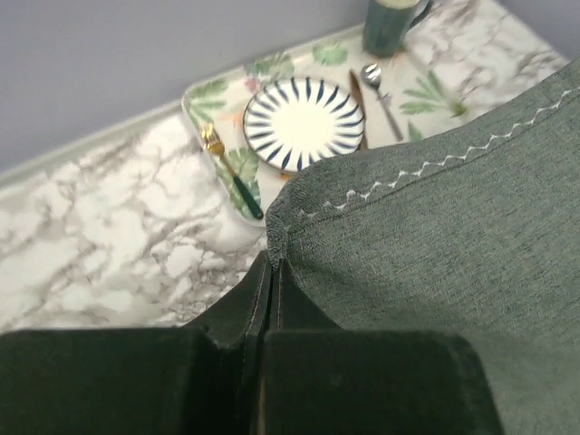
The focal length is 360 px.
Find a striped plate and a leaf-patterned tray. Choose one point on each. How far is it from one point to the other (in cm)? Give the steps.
Striped plate: pixel (301, 121), depth ~ 60.3 cm
Leaf-patterned tray: pixel (426, 109), depth ~ 63.8 cm
Offset across the image ~ 23.0 cm
Depth offset = 63.8 - 60.3 = 3.5 cm
Straight-line distance = sqrt(offset across the image**2 + depth offset**2) = sqrt(23.0**2 + 3.5**2) = 23.3 cm
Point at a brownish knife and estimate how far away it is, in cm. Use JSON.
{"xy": [355, 86], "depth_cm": 64.7}
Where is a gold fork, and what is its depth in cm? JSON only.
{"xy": [210, 136], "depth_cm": 59.7}
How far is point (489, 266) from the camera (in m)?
0.189
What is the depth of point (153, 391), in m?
0.031
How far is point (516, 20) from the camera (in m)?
0.754
